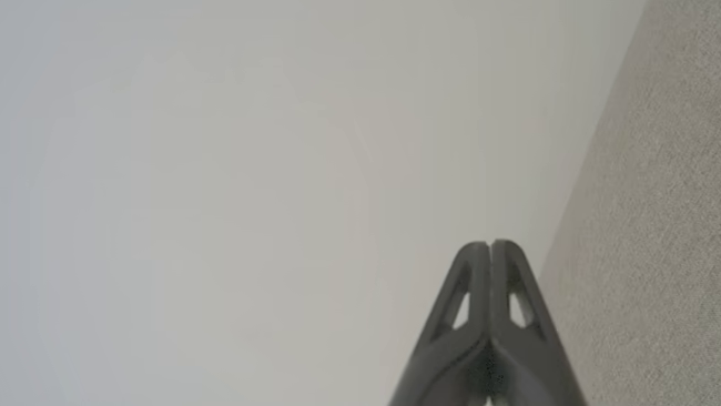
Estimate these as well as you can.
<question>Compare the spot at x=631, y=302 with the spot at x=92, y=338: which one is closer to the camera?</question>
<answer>spot at x=631, y=302</answer>
